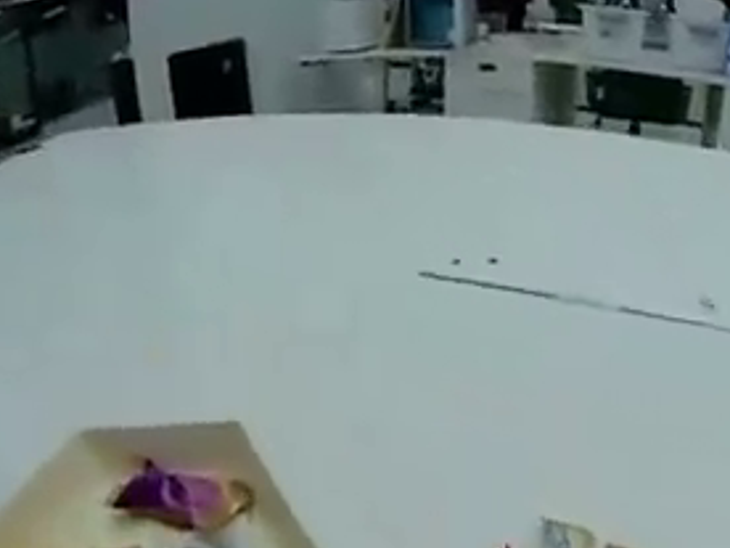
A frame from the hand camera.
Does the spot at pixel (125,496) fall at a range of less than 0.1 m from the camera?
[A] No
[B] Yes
A
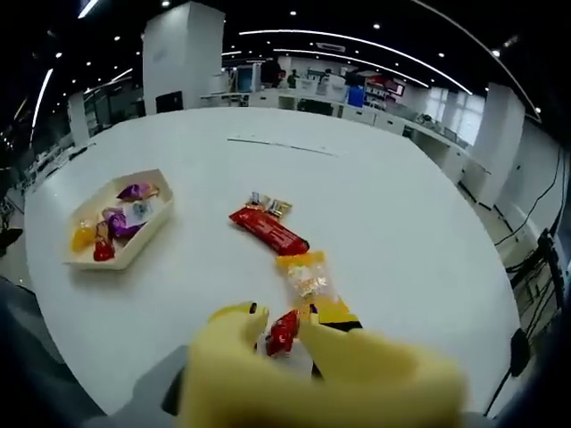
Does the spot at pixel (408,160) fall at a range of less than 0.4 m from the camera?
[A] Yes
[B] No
B
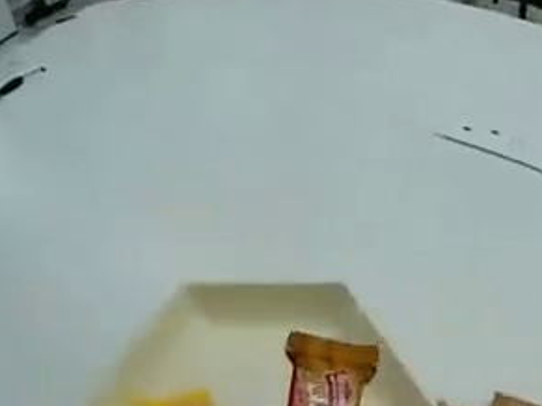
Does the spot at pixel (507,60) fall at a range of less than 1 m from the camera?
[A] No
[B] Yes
B
